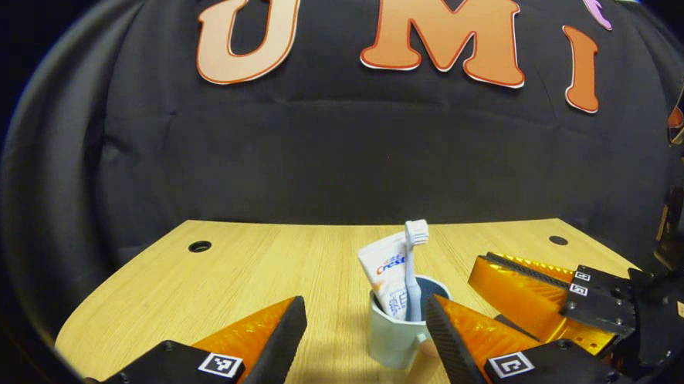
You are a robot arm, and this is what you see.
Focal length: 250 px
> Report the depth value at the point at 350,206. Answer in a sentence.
It's about 58 cm away.
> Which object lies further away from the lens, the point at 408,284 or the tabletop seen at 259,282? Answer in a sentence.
The tabletop seen at 259,282 is more distant.
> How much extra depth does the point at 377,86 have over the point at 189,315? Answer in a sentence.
That's about 19 cm.
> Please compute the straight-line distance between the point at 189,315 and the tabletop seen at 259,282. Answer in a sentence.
It's about 14 cm.
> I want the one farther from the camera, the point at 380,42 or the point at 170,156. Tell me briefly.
the point at 170,156
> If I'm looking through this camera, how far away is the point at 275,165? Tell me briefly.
55 cm.
